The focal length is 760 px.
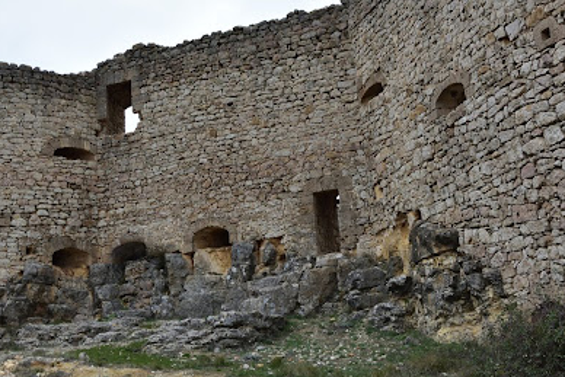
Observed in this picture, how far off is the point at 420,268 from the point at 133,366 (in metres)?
3.99

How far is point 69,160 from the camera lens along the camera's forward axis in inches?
593

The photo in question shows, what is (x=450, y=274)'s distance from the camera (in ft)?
32.1

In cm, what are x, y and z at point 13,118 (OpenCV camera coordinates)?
(-536, -139, 1491)

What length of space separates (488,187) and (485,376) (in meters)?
2.91

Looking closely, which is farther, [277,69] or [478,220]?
[277,69]

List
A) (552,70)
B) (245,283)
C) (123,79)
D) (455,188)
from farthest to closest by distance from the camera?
(123,79) > (245,283) > (455,188) > (552,70)

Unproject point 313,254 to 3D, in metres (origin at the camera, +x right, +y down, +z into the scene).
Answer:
(0.52, 1.10, 12.99)

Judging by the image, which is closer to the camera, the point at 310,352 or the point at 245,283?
the point at 310,352

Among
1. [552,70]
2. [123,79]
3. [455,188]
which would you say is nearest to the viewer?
[552,70]

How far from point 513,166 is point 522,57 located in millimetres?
1303

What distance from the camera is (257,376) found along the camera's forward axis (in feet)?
29.1

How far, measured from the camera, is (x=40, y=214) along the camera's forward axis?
1446 centimetres

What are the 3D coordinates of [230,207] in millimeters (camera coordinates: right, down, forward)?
(-944, 342, 13882)

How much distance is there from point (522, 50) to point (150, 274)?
781 centimetres

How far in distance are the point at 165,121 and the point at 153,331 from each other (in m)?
4.85

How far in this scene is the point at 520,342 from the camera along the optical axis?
734 cm

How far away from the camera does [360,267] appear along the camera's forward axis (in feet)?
38.8

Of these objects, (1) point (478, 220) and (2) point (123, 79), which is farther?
(2) point (123, 79)

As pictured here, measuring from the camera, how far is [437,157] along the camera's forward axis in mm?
10682

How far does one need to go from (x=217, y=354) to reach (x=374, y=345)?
2027 millimetres

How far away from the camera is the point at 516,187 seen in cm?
904

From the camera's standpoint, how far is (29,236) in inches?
561
